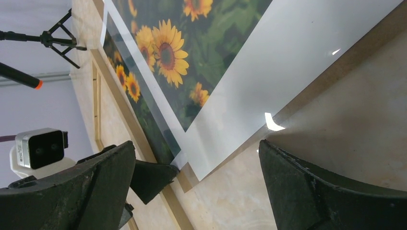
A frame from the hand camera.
Please check if the fingers are aligned to the brown board located at (318, 86) within 0.039 m. Yes or no?
Answer: No
